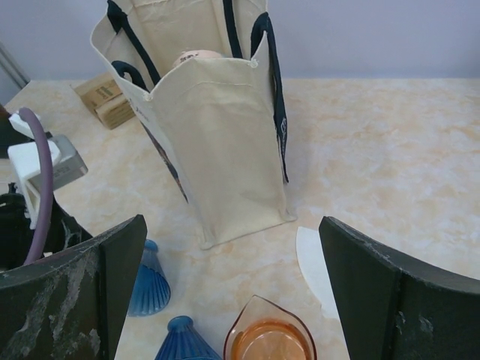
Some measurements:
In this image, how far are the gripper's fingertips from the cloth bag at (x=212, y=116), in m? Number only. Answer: 0.194
